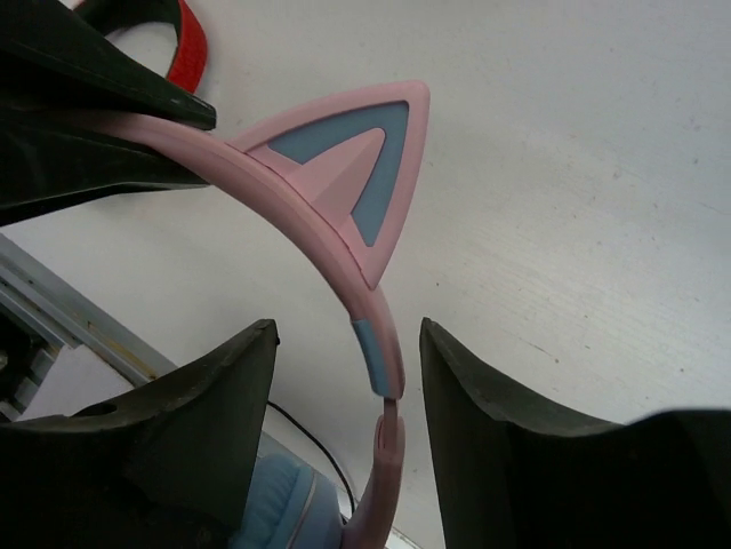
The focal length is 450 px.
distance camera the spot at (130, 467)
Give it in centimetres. 6.0
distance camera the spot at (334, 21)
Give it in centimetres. 37.5
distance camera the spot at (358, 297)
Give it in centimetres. 11.3
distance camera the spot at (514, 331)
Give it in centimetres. 30.5
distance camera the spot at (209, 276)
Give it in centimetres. 37.2
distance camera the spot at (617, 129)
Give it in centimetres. 30.5
